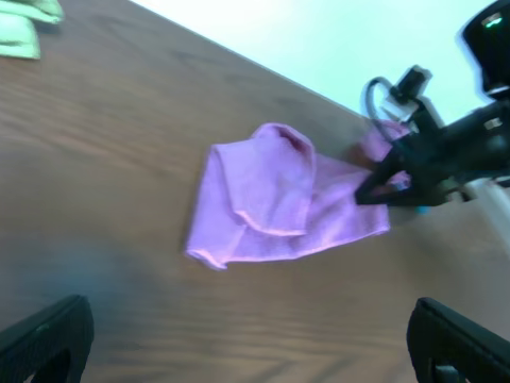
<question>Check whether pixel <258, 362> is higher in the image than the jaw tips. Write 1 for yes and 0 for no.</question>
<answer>0</answer>
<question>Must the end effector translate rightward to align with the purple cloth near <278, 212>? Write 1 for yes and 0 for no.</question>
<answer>1</answer>
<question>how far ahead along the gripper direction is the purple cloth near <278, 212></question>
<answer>approximately 0.261 metres</answer>
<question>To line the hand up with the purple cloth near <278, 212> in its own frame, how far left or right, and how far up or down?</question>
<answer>0.035 metres to the right, 0.115 metres down</answer>
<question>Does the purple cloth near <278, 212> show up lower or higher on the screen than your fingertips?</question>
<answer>higher</answer>
